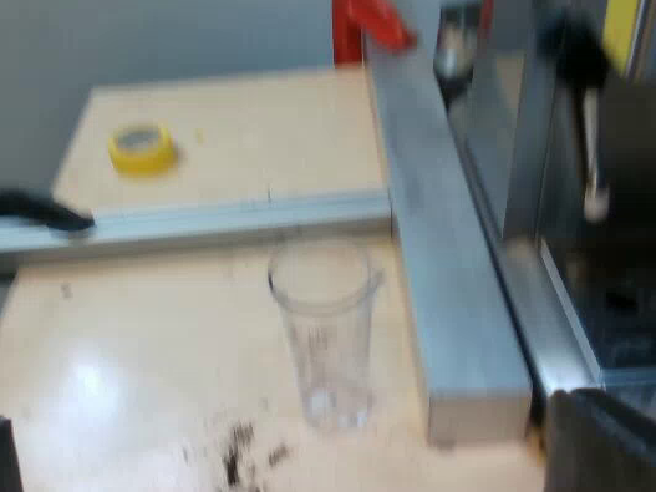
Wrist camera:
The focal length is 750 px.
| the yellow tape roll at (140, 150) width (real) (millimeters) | 53 |
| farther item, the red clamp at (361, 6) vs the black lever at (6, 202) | red clamp |
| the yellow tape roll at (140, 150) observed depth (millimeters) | 634 |
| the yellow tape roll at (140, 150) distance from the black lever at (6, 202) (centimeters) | 12.4 |
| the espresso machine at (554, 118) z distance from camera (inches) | 15.6 |
